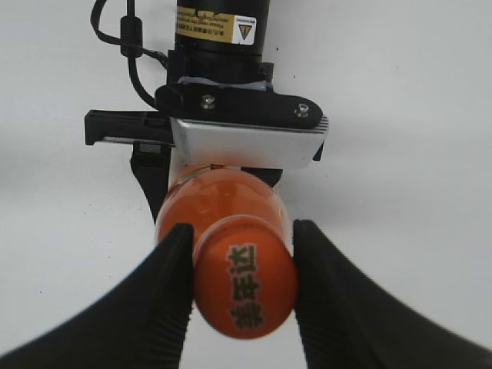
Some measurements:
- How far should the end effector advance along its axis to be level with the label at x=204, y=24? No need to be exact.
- 121 mm
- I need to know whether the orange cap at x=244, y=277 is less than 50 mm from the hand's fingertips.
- Yes
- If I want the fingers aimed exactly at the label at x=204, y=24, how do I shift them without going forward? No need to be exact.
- 19 mm left, 60 mm up
